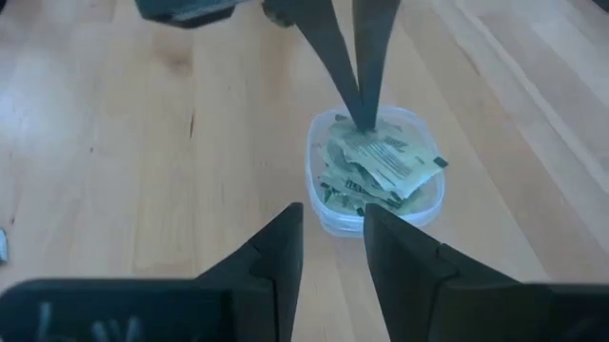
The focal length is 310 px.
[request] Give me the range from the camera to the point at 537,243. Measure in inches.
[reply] Estimated at 8.7 inches.
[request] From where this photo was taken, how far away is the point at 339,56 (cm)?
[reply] Somewhere near 15.2 centimeters.
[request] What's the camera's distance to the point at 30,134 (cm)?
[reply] About 27.8 centimeters.
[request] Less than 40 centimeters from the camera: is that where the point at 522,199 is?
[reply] Yes
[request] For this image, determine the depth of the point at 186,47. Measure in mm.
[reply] Looks like 336 millimeters.
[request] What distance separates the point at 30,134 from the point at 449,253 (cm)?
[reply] ~35.7 centimeters
